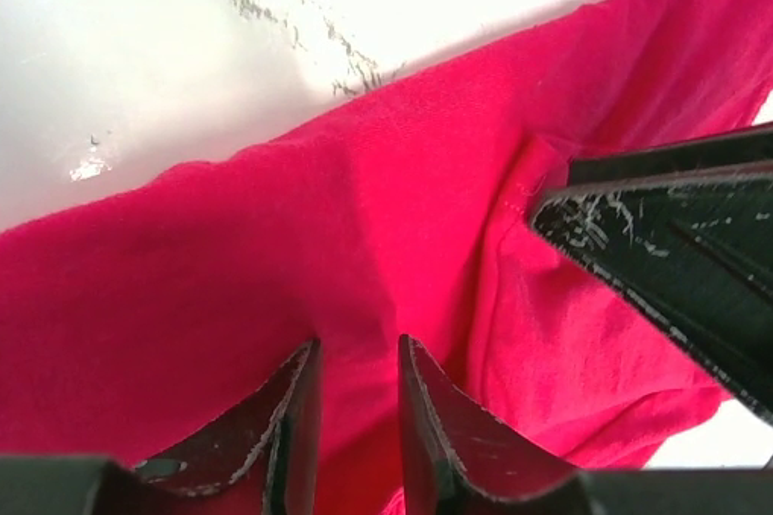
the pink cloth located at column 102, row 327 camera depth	11.0 cm
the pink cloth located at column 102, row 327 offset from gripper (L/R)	left: 4.6 cm
